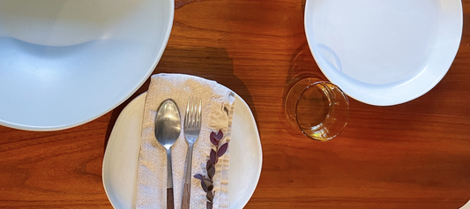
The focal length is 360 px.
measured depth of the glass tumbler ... 442 mm.
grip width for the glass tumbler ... 80 mm.
